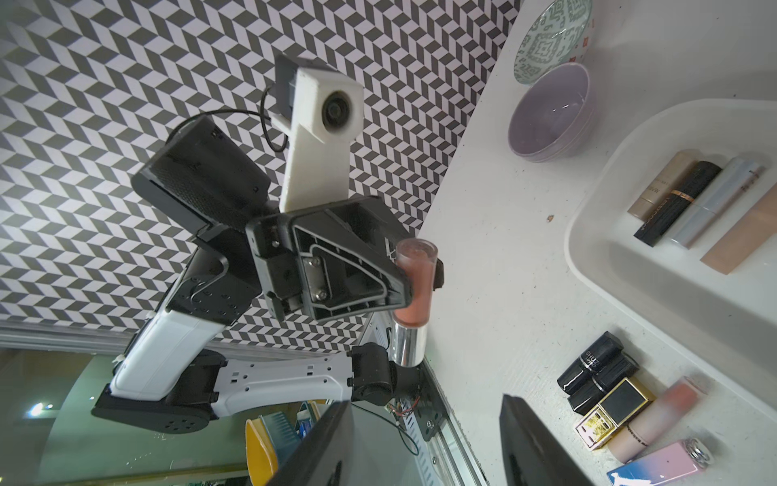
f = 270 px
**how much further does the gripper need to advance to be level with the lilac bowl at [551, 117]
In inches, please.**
14.8

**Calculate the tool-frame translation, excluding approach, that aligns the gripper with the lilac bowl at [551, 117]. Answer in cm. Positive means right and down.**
20.5, -7.6

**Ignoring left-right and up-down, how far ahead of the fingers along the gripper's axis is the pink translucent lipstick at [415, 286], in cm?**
5.9

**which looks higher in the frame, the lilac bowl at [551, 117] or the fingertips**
the lilac bowl at [551, 117]

